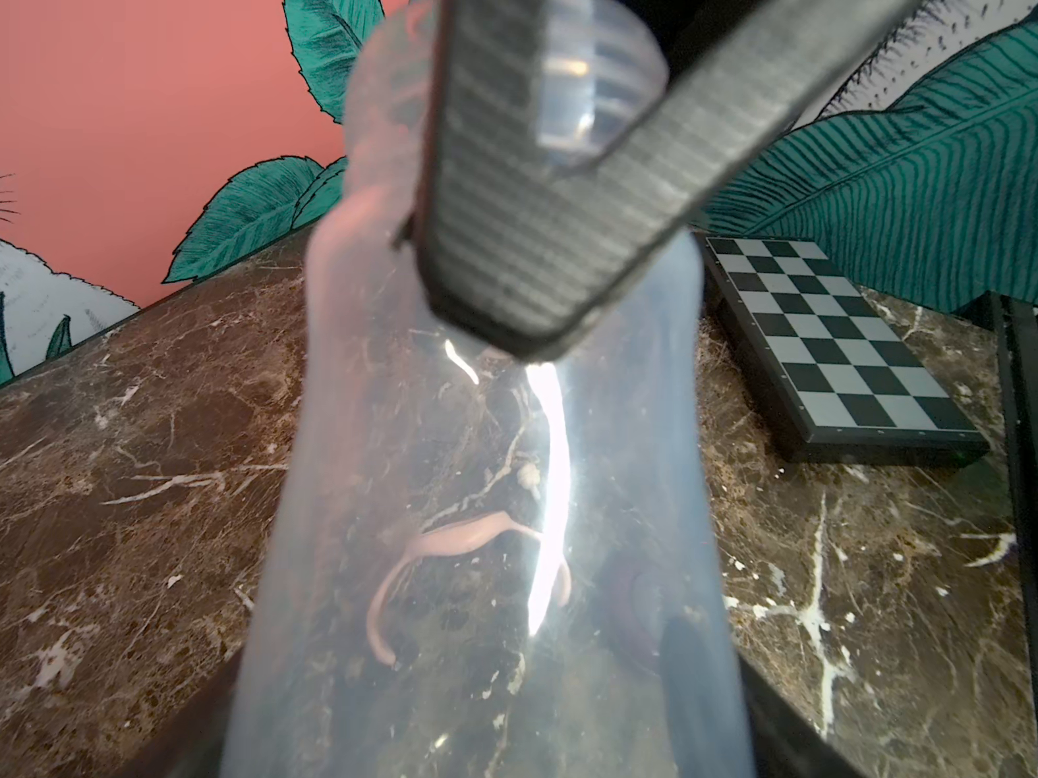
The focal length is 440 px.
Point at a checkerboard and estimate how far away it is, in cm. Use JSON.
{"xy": [836, 377], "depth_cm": 37.9}
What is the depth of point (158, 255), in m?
0.472
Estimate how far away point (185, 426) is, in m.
0.358
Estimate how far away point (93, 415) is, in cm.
36.0
